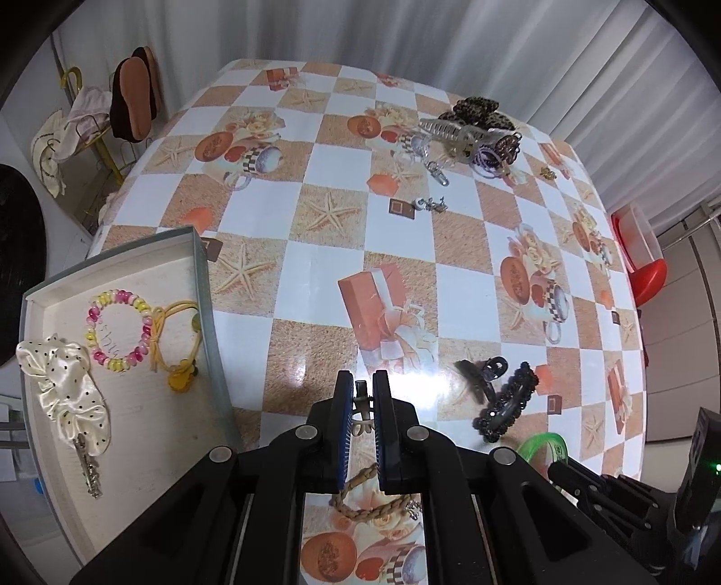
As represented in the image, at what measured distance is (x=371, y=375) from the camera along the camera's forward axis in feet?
0.644

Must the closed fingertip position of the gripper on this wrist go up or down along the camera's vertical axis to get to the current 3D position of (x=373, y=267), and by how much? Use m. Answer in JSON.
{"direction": "up", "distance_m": 0.067}

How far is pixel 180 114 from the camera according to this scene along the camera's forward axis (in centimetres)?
24.0

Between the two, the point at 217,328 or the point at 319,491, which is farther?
the point at 217,328

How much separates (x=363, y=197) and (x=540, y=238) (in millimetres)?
226

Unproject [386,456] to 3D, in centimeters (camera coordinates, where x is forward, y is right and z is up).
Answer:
(7.0, 0.6, -4.1)

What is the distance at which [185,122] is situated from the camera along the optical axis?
9.30 inches

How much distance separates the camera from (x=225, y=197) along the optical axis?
216 millimetres

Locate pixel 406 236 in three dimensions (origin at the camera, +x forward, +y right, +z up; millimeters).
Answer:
(242, 39, 64)

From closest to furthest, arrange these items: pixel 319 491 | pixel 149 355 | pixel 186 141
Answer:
pixel 319 491, pixel 149 355, pixel 186 141

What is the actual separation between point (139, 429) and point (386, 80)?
1.825ft

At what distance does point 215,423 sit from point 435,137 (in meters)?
0.387

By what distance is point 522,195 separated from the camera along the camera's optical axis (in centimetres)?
31.0

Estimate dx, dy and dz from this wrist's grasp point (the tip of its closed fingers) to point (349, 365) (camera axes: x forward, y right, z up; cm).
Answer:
(6.5, -1.0, -0.6)

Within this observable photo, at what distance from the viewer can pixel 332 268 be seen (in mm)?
217

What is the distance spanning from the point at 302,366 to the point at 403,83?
0.473 m

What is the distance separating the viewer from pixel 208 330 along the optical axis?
0.529 ft

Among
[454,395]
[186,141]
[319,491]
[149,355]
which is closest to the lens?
[319,491]

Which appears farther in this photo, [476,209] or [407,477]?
[476,209]

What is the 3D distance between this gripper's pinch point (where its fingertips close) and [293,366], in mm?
74

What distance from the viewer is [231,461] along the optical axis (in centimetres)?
5.9

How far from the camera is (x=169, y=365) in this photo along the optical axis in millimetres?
159

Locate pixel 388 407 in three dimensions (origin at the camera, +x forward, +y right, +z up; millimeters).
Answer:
(89, 8, -33)

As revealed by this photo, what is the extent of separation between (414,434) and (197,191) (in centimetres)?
26.5

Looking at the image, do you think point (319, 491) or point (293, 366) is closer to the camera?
point (319, 491)

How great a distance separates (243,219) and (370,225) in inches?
4.41

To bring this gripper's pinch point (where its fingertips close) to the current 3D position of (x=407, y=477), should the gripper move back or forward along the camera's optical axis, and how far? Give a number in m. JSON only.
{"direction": "back", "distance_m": 0.067}
